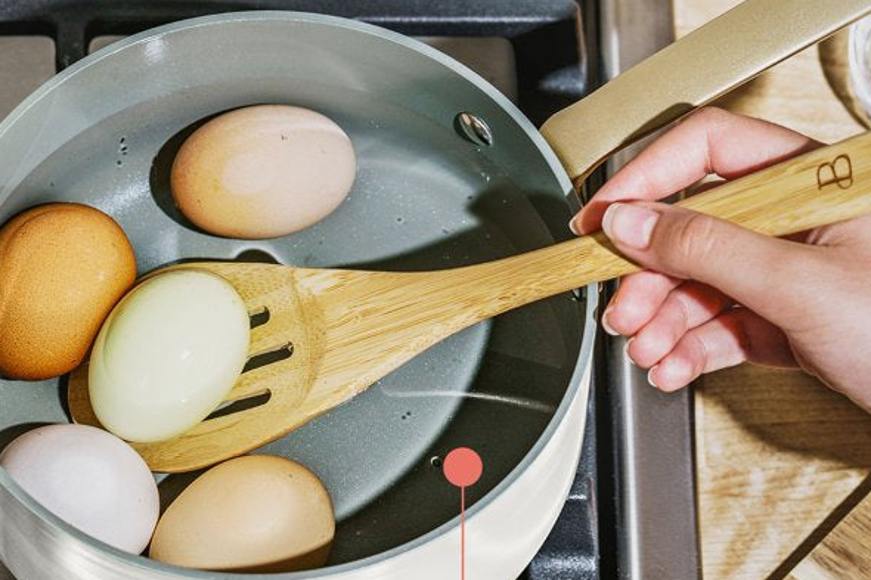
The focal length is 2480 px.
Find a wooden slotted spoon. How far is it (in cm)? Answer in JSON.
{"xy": [431, 307], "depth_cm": 74.9}
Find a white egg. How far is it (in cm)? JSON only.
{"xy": [167, 354], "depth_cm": 73.3}
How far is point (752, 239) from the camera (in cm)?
76.0
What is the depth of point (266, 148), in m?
0.77
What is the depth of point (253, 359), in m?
0.76
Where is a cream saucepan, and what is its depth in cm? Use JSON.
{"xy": [388, 214], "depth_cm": 80.5}
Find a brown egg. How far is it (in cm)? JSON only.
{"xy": [248, 518], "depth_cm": 71.8}
